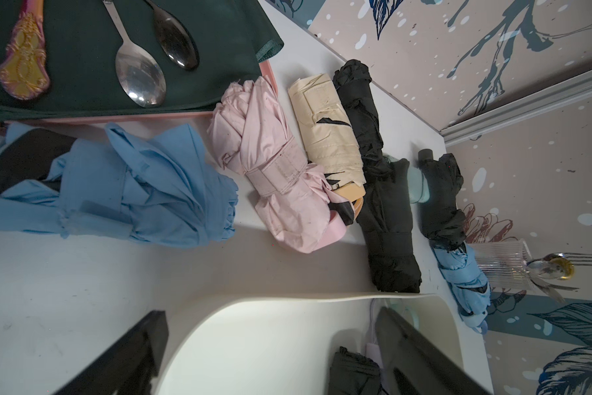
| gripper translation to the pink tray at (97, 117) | Left: 0.137 metres, up: 0.059 metres, forward: 0.118 metres. |
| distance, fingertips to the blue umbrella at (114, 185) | 0.122 metres. |
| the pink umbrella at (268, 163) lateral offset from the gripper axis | Left: 0.003 metres. |
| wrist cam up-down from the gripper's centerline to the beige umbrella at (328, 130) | Up: 0.026 metres. |
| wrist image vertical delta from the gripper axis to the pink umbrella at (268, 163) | Up: 0.018 metres. |
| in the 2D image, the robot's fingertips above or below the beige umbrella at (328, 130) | Below. |
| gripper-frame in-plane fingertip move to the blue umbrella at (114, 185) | Left: 0.099 metres, up: 0.029 metres. |
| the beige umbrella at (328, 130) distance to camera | 0.285 metres. |
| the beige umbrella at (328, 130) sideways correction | Right: 0.072 metres. |
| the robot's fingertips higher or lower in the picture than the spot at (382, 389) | Higher. |
